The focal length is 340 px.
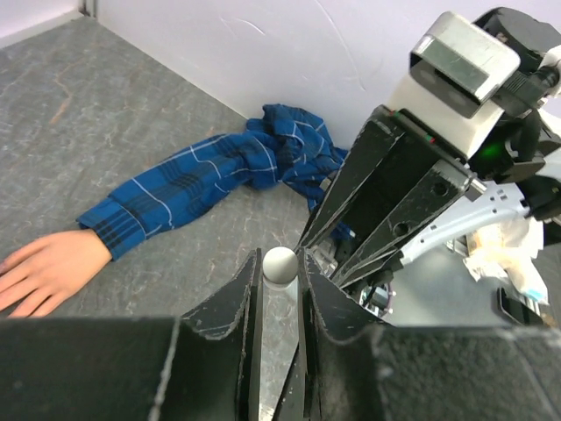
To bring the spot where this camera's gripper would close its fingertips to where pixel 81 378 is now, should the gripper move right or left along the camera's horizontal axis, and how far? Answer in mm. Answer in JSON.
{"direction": "left", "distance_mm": 17}

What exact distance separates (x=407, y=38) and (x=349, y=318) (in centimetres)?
67.7

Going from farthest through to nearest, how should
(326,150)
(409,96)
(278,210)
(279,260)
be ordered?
(326,150), (278,210), (409,96), (279,260)

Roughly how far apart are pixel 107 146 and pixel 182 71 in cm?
29.1

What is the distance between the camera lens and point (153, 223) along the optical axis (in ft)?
1.663

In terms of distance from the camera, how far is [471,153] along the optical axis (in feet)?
0.642

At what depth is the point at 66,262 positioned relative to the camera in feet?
1.413

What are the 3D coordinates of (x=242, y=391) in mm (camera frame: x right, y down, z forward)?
(-8, 33, 62)

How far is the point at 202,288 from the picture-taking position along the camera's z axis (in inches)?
20.92

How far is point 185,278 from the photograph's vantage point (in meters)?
0.528

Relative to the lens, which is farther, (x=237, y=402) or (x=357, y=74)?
(x=357, y=74)

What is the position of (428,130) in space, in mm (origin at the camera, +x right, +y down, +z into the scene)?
(83, -47, 199)

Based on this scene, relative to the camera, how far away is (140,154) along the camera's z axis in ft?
2.007

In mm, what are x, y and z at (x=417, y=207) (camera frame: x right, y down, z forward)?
(75, -2, 195)

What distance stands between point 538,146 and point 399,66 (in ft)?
1.438

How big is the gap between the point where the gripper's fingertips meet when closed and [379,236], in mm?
82

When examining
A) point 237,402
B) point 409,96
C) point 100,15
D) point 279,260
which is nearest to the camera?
point 237,402

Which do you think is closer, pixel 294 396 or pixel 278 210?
pixel 294 396

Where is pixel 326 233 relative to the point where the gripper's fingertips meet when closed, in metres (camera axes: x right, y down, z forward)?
(0.030, -0.003, 0.087)

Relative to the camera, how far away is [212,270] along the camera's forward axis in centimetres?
55.4

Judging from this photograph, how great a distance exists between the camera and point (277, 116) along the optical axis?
69.2 centimetres

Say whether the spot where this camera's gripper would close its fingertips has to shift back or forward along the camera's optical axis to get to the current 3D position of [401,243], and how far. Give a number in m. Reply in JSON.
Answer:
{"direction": "forward", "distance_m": 0.065}

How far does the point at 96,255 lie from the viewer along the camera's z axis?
452 mm

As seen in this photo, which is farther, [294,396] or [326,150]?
[326,150]

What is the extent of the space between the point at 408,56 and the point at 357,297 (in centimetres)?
46.3

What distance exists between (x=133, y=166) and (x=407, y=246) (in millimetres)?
473

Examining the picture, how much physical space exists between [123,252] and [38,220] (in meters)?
0.128
